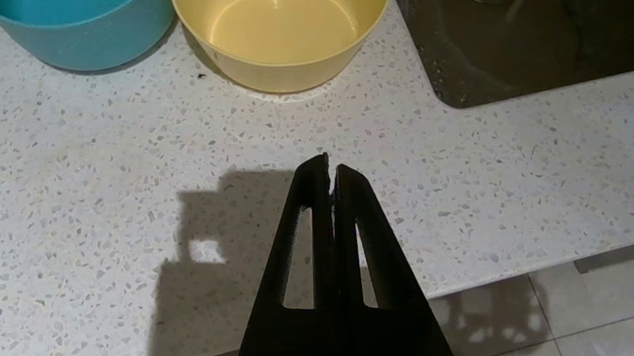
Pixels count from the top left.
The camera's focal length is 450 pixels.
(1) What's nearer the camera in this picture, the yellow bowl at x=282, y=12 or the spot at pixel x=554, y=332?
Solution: The yellow bowl at x=282, y=12.
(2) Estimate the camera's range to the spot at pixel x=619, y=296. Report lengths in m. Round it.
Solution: 1.14 m.
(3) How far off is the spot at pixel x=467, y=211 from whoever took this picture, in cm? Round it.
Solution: 27 cm.
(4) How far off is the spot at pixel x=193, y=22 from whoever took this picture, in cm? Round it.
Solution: 27 cm.
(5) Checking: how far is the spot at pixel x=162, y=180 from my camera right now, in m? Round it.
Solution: 0.26 m.
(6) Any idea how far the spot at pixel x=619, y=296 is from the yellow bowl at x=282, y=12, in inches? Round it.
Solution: 47 in.
